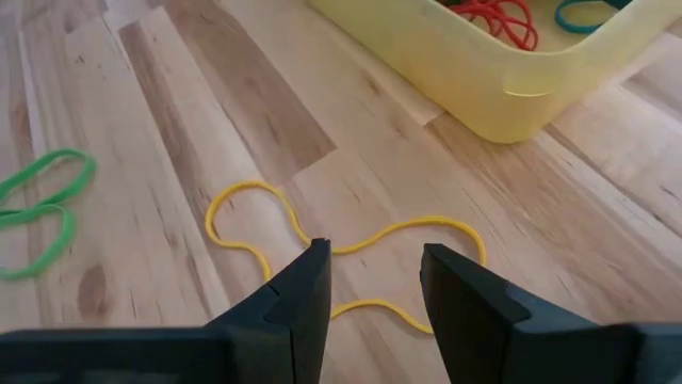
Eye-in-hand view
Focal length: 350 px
### How should I move — left/right, up/down — so the gripper aims at the shallow translucent yellow plastic bin at [505, 86]?
4.8 cm right, 4.8 cm up.

### Question for the scene: gripper goes 7 cm ahead in its facing direction — is the shallow translucent yellow plastic bin at [505, 86] still beyond it? (Y/N)
N.

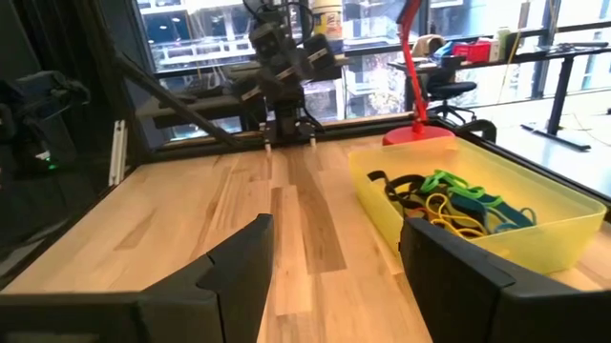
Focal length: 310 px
### How should I move — left/right, up/down — so the gripper aims at the shallow translucent yellow plastic bin at [544, 247]?
20.1 cm right, 10.5 cm down.

### Question for the scene: gripper goes 23 cm ahead in its facing direction — is the shallow translucent yellow plastic bin at [544, 247] still beyond it? (Y/N)
N.

